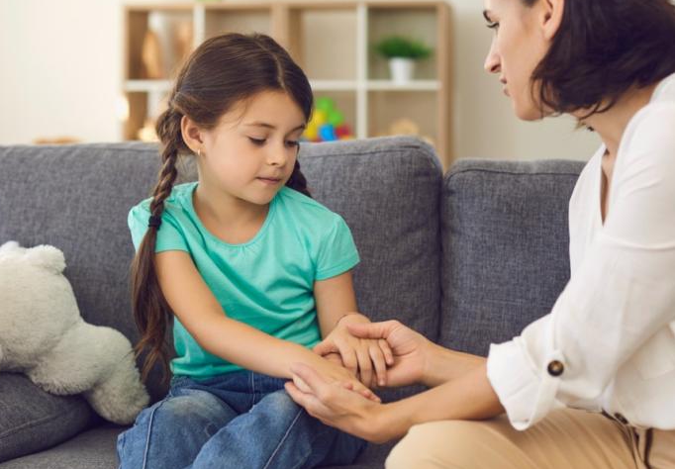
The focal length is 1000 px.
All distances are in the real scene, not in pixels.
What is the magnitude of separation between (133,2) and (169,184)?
11.1ft

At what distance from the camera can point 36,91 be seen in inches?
208

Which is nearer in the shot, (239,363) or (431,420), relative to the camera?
(431,420)

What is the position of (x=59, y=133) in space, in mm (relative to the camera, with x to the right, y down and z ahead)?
(-1476, -539, 5311)

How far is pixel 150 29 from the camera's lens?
5076 millimetres

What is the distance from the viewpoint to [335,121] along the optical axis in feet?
15.7

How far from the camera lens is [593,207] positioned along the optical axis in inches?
54.8

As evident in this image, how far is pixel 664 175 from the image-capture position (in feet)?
3.72

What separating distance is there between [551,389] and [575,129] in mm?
425

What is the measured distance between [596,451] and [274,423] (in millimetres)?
454

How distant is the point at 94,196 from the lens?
6.54ft

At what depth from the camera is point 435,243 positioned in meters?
1.92

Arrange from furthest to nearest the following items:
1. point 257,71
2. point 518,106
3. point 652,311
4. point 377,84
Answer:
1. point 377,84
2. point 257,71
3. point 518,106
4. point 652,311

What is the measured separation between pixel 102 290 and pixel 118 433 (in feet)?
0.99

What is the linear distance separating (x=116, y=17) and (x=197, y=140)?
3754 millimetres

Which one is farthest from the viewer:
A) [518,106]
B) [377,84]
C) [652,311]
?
[377,84]

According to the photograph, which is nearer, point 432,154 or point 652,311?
point 652,311

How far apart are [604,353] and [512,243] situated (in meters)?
0.68

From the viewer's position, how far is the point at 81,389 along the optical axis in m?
1.77

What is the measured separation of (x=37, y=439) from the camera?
1.66m

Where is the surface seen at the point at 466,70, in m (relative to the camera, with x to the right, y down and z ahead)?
(0.65, -0.82, 5.01)

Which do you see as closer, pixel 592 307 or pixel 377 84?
pixel 592 307

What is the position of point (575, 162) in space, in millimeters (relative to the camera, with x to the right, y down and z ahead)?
(454, -137, 1903)
